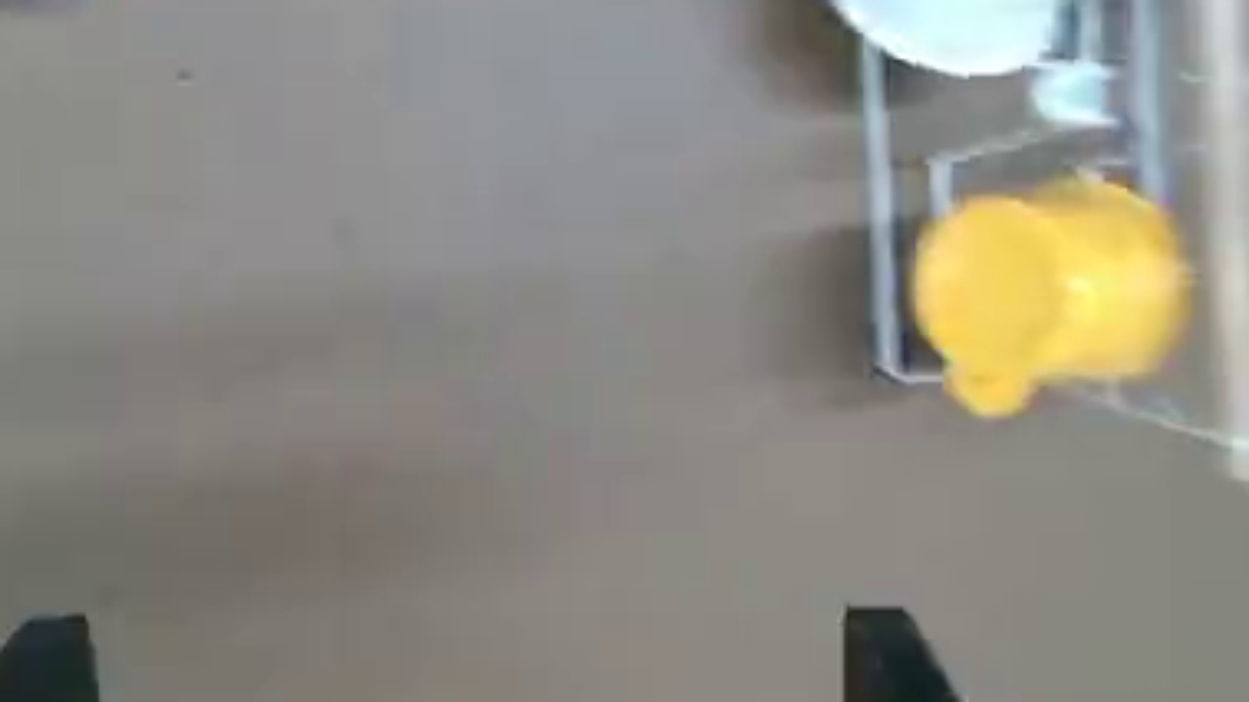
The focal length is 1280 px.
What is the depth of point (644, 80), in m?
0.578
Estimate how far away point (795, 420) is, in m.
0.586
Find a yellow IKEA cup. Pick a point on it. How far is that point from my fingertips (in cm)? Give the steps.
Where the fingertips would meet: at (481, 617), depth: about 15.6 cm
Yellow IKEA cup: at (1056, 281), depth: about 42.8 cm
Ahead = object depth - fingertip depth = 42.8 - 15.6 = 27.2 cm
Right of the fingertips: about 17.8 cm
Down from the fingertips: about -1.7 cm
Distance = sqrt(ahead^2 + right^2 + down^2) = sqrt(27.2^2 + 17.8^2 + (-1.7)^2) = 32.6 cm
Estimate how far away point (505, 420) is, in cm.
57.6
